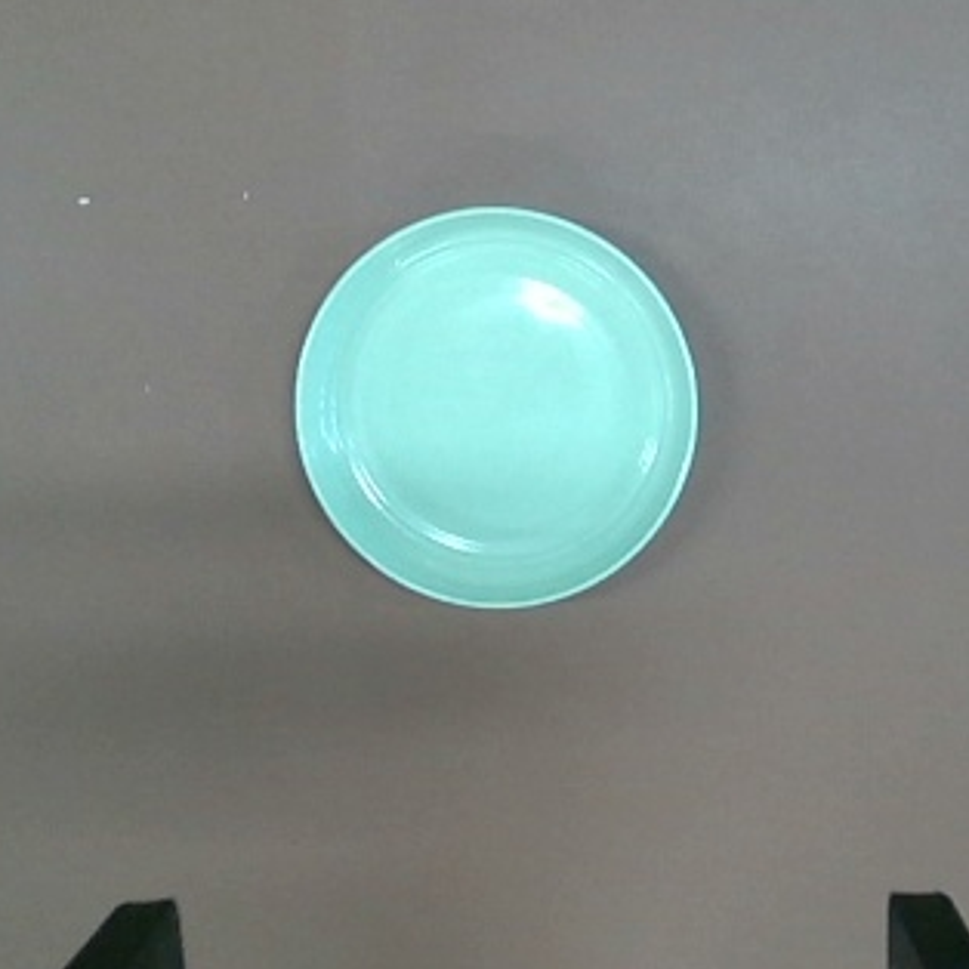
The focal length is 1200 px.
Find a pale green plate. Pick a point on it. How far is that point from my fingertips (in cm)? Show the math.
Where the fingertips would meet: pixel (536, 918), depth: about 16.4 cm
Pale green plate: pixel (495, 402), depth: about 61.1 cm
Ahead = object depth - fingertip depth = 61.1 - 16.4 = 44.7 cm
Right of the fingertips: about -5.0 cm
Down from the fingertips: about -10.1 cm
Total distance = sqrt(ahead^2 + right^2 + down^2) = sqrt(44.7^2 + (-5.0)^2 + (-10.1)^2) = 46.1 cm
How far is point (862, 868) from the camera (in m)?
0.65
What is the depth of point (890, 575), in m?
0.63
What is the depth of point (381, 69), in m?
0.59
